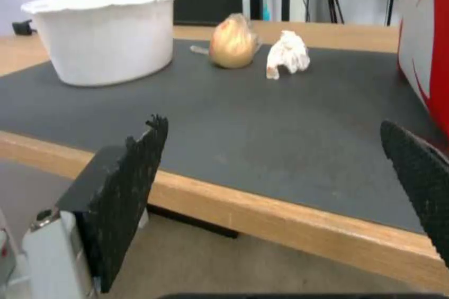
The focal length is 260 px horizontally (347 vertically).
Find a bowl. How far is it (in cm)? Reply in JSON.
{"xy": [103, 39], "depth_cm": 37.9}
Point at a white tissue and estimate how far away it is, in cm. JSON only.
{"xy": [288, 52], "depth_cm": 43.2}
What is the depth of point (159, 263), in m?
1.159
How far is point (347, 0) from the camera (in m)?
2.655
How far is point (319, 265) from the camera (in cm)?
110.6
